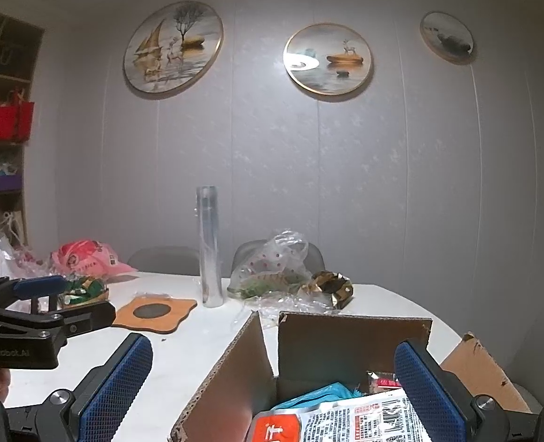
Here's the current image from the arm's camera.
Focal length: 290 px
What distance is there between the surface at [438, 35] and the open brown cardboard box near [353, 347]? Report lengths in inches. Roughly is fine. 60
What distance is there between the surface at [274, 32] and the surface at [155, 377]? Report lengths in inches. Roughly is fine. 56
What distance is there between the surface at [271, 134] and the teal wrapper near [320, 394]? Report lengths in inches. Roughly is fine. 47
What distance is there between the surface at [327, 257] and the surface at [164, 128]? Report lengths in inches. Roughly is fine. 40
Work out how far the open brown cardboard box near [353, 347] is from the camera's viewpoint. Report lengths in inches. Roughly is fine. 9
Depth check: which is nearer the camera, the teal wrapper near [320, 394] or the surface at [164, 128]? teal wrapper near [320, 394]
